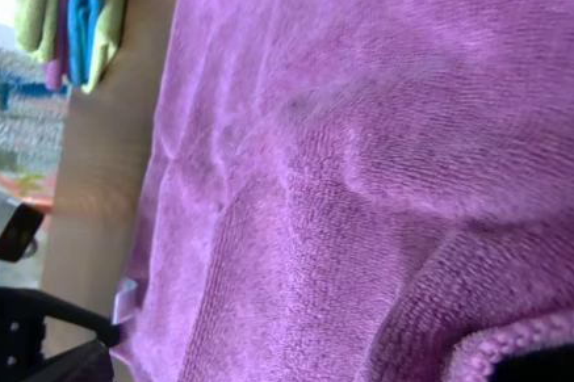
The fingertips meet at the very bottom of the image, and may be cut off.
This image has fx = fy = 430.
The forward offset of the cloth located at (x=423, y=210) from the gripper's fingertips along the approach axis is 2.3 centimetres.
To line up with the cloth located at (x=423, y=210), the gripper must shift right.
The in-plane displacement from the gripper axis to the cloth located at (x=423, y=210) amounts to 3.4 centimetres to the right and 3.1 centimetres up.
